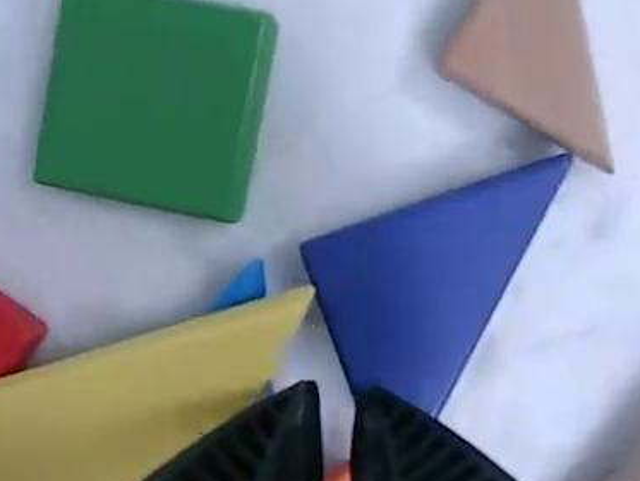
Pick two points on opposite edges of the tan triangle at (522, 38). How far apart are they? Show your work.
Physical span ≈ 2.2 cm
Opposite edges: (442, 55), (585, 26)
Apparent span = √((585 - 442)² + (55 - 26)²) = 146 px
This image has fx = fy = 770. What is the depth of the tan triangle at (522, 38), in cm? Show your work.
Depth = focal length · physical span / apparent span = 770 · 2.2 / 146 = 11.6 cm
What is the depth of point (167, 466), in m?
0.10
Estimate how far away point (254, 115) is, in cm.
12.6
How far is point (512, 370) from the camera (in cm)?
13.5
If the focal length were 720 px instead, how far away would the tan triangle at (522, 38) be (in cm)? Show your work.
Depth = focal length · physical span / apparent span = 720 · 2.2 / 146 = 10.8 cm
